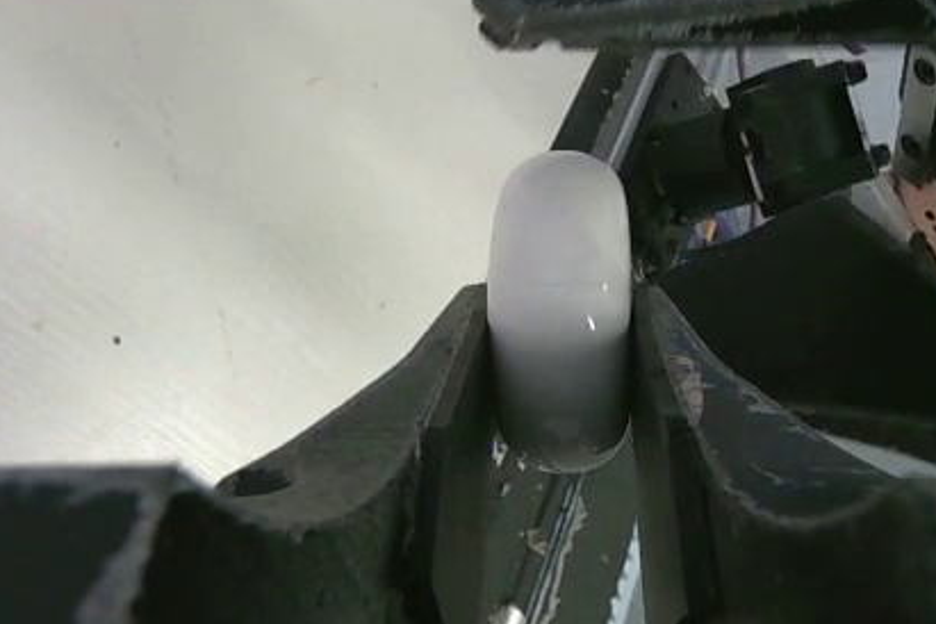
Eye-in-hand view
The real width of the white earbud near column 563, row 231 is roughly 1.9 centimeters.
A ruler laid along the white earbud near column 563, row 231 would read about 4.5 centimeters.
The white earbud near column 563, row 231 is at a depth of 12.1 centimeters.
